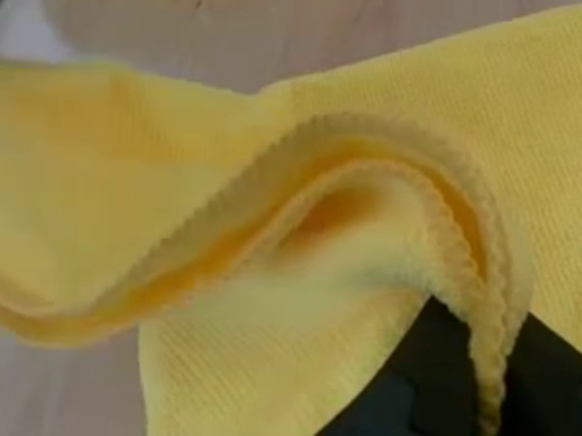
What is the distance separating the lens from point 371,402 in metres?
0.066

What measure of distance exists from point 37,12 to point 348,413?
1.032 ft

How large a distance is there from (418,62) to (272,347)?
0.392 ft

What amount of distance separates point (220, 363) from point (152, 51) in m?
0.170

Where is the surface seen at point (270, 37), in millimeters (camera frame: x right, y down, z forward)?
(-7, -74, 265)

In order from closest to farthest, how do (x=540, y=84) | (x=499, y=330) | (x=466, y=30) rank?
1. (x=499, y=330)
2. (x=540, y=84)
3. (x=466, y=30)

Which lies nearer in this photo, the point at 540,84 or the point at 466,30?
the point at 540,84

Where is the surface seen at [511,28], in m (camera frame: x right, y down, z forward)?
(0.078, -0.068, 0.214)

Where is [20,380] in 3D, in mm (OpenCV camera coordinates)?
(-82, 51, 215)

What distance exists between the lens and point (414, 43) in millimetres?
238

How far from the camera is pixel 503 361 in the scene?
7.5 centimetres

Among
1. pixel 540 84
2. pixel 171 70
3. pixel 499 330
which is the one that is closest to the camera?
pixel 499 330

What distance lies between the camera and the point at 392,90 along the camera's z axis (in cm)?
21.5

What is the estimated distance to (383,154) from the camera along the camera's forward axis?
100 mm

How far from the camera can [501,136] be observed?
7.65 inches

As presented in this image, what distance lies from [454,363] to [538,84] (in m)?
0.155

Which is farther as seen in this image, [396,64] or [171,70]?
[171,70]

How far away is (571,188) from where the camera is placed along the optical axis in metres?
0.177

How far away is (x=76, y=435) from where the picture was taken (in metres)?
0.198

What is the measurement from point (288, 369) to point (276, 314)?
1.3 centimetres

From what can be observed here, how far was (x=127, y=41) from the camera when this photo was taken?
11.56 inches

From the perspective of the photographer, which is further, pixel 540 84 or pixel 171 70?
pixel 171 70

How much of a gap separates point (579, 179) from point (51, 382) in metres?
0.173
